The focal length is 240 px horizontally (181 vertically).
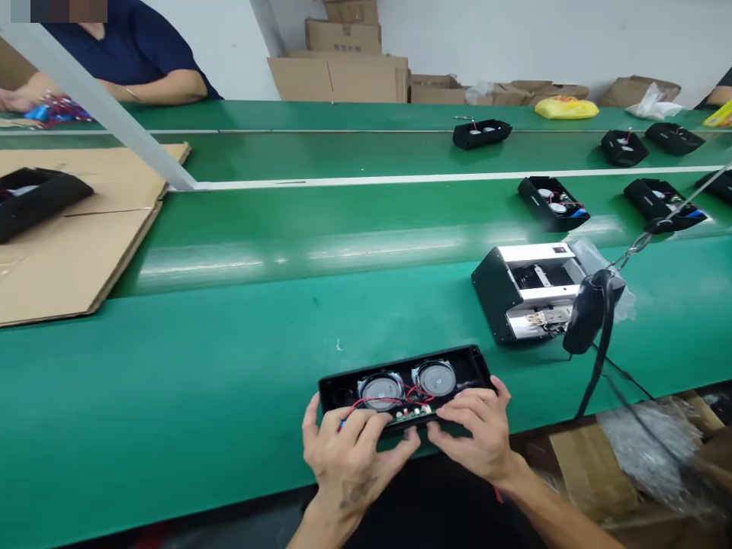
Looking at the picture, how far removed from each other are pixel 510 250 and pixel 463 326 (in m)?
0.197

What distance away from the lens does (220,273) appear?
564 mm

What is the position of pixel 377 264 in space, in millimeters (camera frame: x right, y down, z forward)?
(27, -30, 523)

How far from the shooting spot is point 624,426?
1.858 ft

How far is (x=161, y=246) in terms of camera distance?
0.646 meters

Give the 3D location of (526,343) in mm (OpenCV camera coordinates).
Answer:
(283, 163, 373)

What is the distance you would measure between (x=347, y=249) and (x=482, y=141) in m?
0.780

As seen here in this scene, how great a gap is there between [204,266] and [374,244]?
355mm

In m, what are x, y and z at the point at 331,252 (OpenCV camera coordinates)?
(-0.071, -0.066, 0.572)

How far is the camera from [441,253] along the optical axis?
524 mm

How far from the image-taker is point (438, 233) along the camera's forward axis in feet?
1.865

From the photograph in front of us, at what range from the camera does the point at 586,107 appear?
34.82 inches

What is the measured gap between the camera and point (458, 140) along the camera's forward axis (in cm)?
82.8

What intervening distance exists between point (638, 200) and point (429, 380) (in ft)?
2.971

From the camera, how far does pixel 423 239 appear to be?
556 millimetres

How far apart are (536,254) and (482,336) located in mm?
211

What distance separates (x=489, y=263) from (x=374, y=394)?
0.308m

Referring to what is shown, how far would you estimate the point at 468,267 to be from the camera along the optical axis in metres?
0.490
